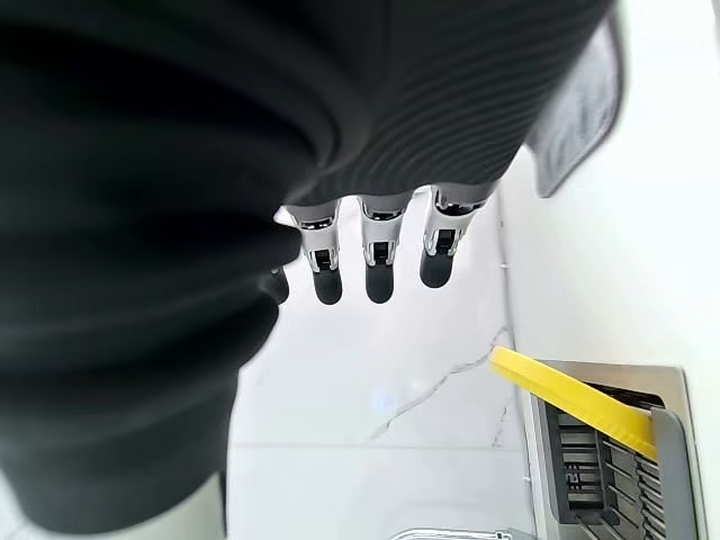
Range to the surface at (x=595, y=280) (mm)? Roughly is fine. Digits only.
=> 380
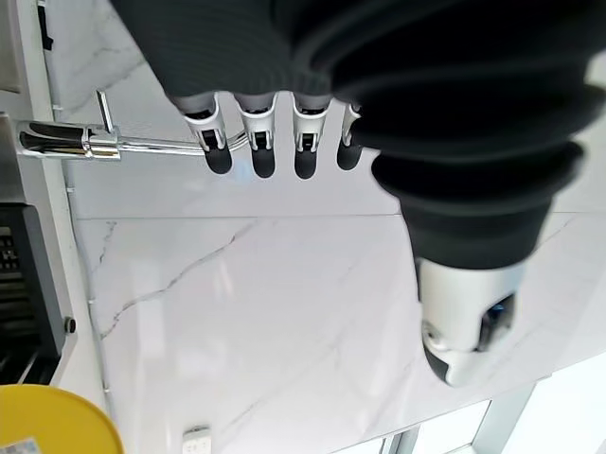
Range to the surface at (x=92, y=209) (mm)? Roughly is fine. Digits only.
=> 476
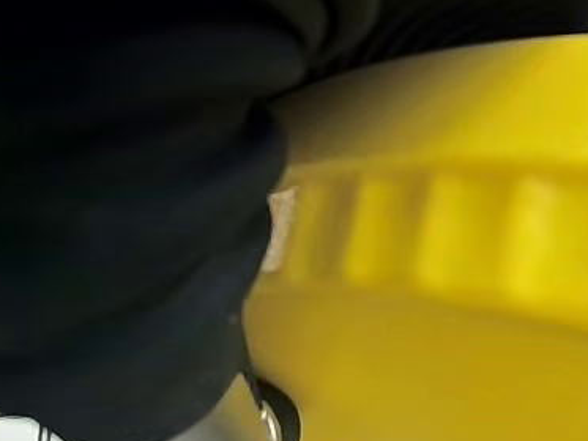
Range to the surface at (x=339, y=309) (mm)? Roughly is fine. Digits only.
=> 117
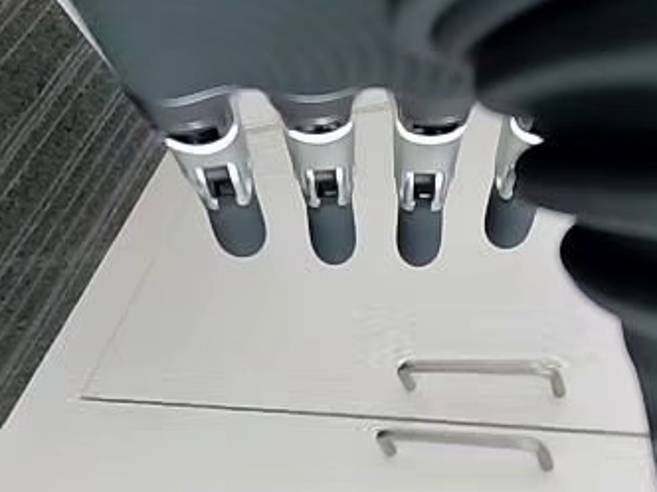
Range to the surface at (x=90, y=309) (mm)? Roughly is fine. Digits only.
=> 769
